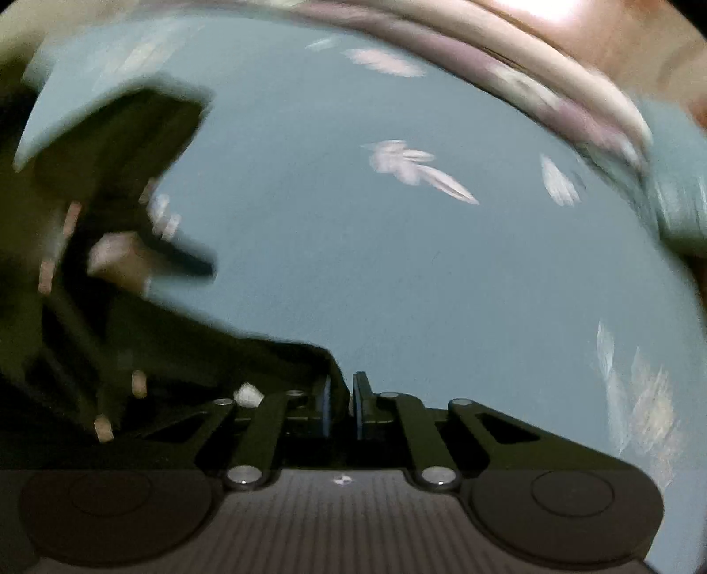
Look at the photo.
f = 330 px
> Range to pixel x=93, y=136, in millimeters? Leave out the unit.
232
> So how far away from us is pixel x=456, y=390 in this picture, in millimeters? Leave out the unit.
194
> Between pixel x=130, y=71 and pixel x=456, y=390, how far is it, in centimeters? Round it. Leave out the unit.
63
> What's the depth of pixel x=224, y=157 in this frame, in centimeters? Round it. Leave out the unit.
26
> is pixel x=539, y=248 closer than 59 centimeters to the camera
Yes.
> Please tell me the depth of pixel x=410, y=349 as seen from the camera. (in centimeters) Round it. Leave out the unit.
20
